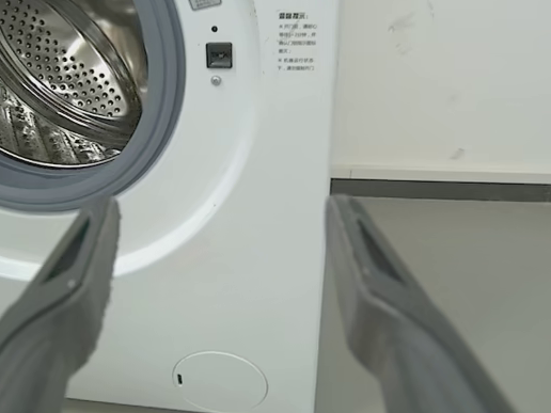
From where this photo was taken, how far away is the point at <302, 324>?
57.4 cm
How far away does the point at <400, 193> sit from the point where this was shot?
114.2 cm
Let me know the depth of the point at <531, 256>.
99.4 cm
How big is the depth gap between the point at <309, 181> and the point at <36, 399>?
40.6 cm
